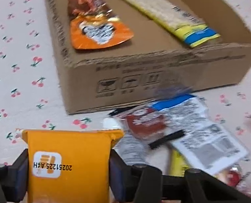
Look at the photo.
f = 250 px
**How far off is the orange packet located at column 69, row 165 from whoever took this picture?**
129 millimeters

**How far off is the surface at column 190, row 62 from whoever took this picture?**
245 millimeters

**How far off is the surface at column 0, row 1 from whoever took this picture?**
352 millimeters

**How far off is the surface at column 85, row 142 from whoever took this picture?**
137 millimeters

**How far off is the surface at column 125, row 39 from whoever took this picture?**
297 millimeters

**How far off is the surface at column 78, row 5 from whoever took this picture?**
311 millimeters

